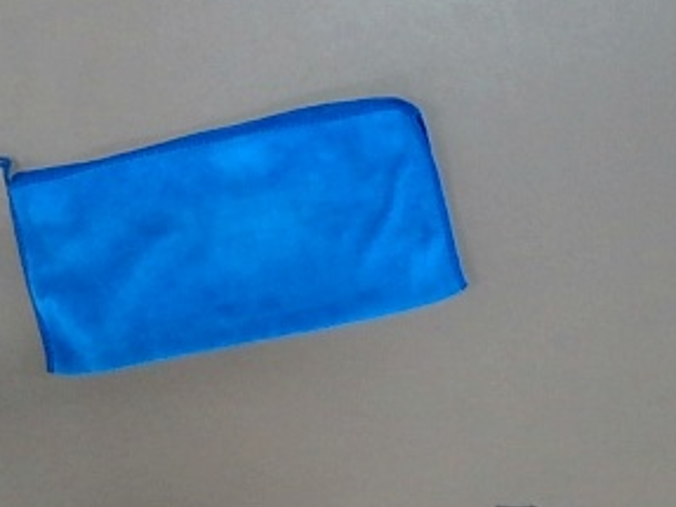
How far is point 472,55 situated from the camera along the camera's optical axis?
0.62m

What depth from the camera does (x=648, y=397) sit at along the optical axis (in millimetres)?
661

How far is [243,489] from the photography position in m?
0.67

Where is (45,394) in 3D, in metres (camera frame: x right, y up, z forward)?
(-0.210, -0.101, 0.651)

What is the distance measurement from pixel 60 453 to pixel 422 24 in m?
0.40

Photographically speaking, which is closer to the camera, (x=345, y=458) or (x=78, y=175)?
(x=78, y=175)

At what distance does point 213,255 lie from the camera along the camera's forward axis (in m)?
0.63

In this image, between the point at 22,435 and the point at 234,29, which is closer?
the point at 234,29

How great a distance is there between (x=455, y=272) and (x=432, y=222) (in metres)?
0.04

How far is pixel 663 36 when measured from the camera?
0.62 meters

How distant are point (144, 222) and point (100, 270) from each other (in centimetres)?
4.6

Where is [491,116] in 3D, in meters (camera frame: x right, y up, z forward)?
(0.104, 0.094, 0.626)

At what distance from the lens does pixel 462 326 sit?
0.65 m

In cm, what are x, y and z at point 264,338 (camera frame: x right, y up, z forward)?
(-5.1, -5.8, 63.9)

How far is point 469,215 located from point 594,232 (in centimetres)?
8.6

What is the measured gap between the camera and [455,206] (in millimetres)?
636

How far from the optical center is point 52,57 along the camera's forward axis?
24.03 inches

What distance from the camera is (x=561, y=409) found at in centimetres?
66.1

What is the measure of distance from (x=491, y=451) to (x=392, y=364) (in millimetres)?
95

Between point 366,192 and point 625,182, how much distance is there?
7.00 inches
